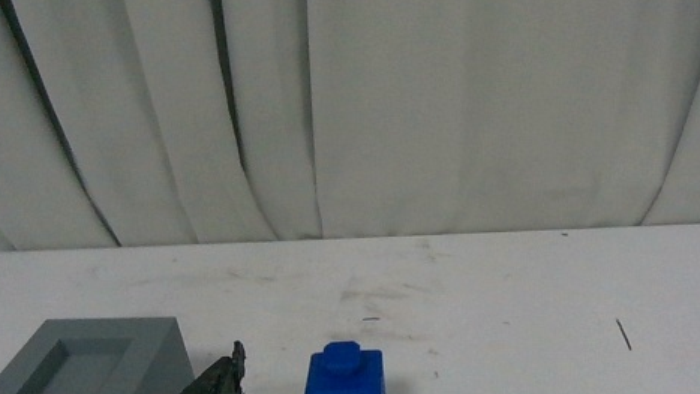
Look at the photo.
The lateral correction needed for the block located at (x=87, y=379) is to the left.
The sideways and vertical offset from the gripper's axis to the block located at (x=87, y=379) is 8.3 in to the left and 7.8 in down.
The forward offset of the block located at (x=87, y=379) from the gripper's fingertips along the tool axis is 7.6 in.
